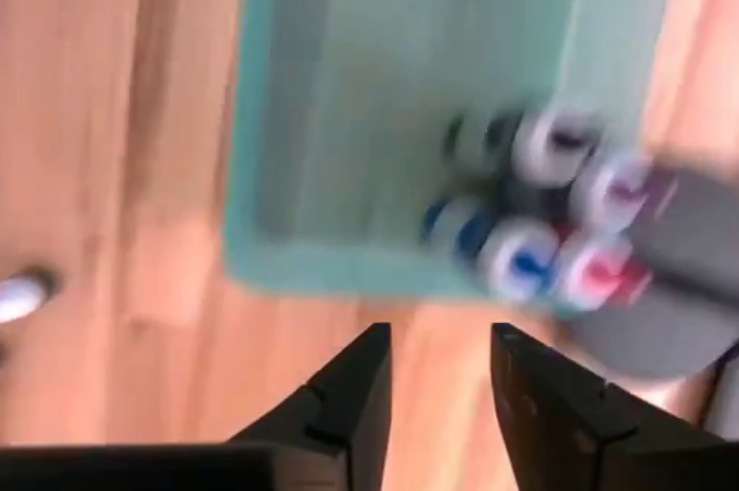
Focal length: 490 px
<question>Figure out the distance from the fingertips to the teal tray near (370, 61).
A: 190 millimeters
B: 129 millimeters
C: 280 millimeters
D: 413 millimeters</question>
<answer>A</answer>
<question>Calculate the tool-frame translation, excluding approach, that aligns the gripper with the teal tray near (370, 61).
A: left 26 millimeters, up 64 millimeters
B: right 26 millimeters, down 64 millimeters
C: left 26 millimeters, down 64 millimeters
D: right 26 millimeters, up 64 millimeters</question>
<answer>A</answer>
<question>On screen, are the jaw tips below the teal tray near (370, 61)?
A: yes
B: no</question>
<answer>A</answer>
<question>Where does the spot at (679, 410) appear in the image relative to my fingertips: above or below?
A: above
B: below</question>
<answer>B</answer>
